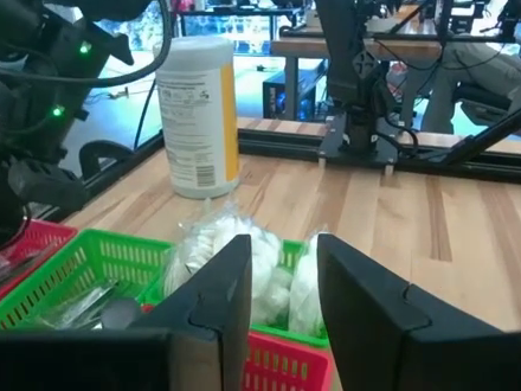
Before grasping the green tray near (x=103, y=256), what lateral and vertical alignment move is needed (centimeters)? Go 17.0 centimeters to the left and 15.7 centimeters down.
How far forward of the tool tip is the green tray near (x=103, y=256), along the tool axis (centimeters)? About 25.5 centimeters.
